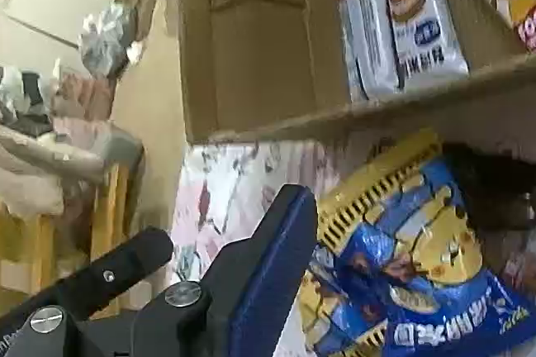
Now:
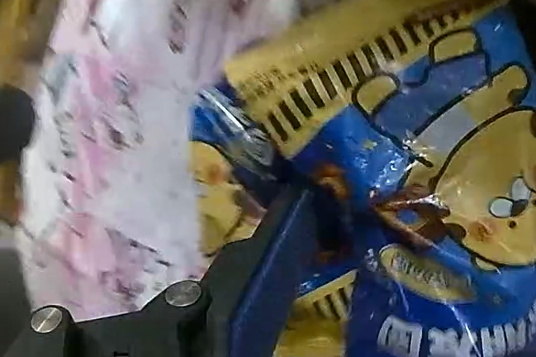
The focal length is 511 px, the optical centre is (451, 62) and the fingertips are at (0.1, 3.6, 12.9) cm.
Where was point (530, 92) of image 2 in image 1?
[454, 197]
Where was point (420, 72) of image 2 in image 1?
[396, 199]
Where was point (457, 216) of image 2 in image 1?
[424, 265]
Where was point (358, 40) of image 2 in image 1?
[362, 190]
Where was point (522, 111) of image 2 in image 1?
[451, 207]
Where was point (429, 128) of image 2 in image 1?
[404, 225]
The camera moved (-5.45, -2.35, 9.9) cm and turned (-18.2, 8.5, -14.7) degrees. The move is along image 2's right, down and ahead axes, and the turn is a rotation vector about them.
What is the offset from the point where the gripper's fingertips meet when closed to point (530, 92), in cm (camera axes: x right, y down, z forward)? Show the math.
Same point in image 1: (454, 197)
Lens distortion: small
Corrected for the turn = (454, 197) rotated by (18.2, -8.5, 14.7) degrees = (366, 20)
Shift in x = 366 − 530 = -164 px
Pixels from centre = 366 − 451 = -85 px
Depth = (focal length × move right − pixels from centre × move ahead) / shift = (511 × (-5.45) − (-85) × 9.9) / (-164) = (-2784.95 − (-841.5)) / (-164) = -1943.45 / (-164) = 11.9 cm
Right of the camera = (x − centre x) × depth / focal length = (530 − 451) × 11.9 / 511 = 1.8 cm
Down from the camera = (y − centre y) × depth / focal length = (92 − 62) × 11.9 / 511 = 0.7 cm
Offset = (right, down, depth) − fingertips = (1.8, 0.7, 11.9) − (0.1, 3.6, 12.9) = (1.7, -2.9, -1.0) cm
Between the fingers? no
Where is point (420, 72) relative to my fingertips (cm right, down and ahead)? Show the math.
Same point in image 1: (396, 199)
Lens distortion: small
Corrected for the turn = (396, 199) rotated by (18.2, -8.5, 14.7) degrees = (308, 8)
Shift in x = 308 − 420 = -112 px
Pixels from centre = 308 − 451 = -143 px
Depth = (focal length × move right − pixels from centre × move ahead) / shift = (511 × (-5.45) − (-143) × 9.9) / (-112) = (-2784.95 − (-1415.7)) / (-112) = -1369.25 / (-112) = 12.2 cm
Right of the camera = (x − centre x) × depth / focal length = (420 − 451) × 12.2 / 511 = -0.7 cm
Down from the camera = (y − centre y) × depth / focal length = (72 − 62) × 12.2 / 511 = 0.2 cm
Offset = (right, down, depth) − fingertips = (-0.7, 0.2, 12.2) − (0.1, 3.6, 12.9) = (-0.8, -3.4, -0.7) cm
Between the fingers? no
